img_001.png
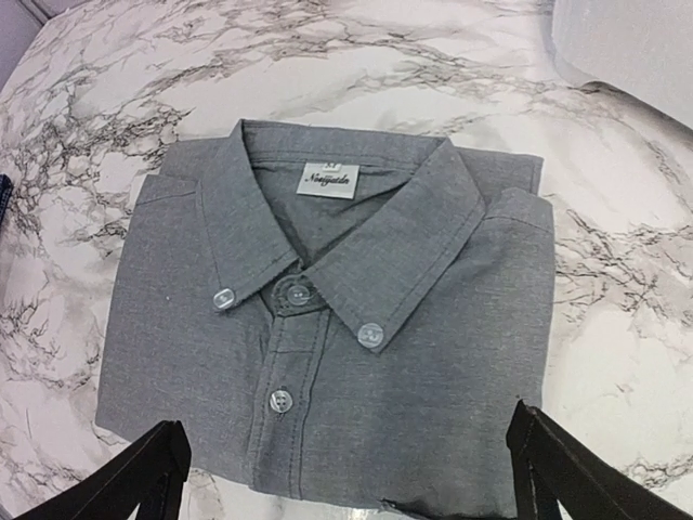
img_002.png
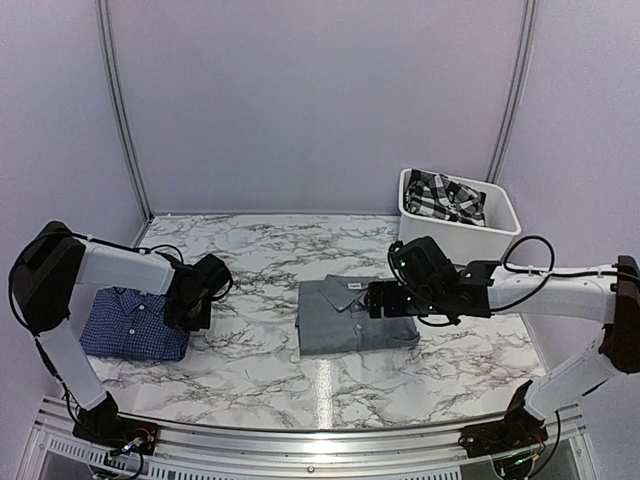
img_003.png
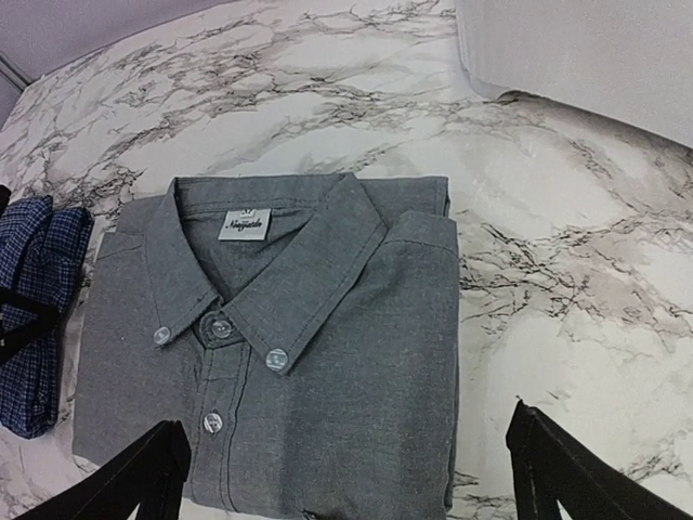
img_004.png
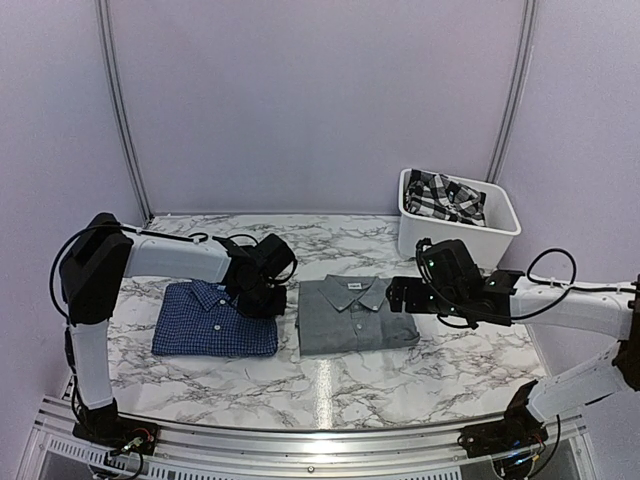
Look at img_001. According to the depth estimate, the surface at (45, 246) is 11in from the camera.
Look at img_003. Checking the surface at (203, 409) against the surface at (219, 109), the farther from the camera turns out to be the surface at (219, 109).
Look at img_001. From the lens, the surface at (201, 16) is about 13in away.
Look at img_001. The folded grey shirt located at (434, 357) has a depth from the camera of 7in.
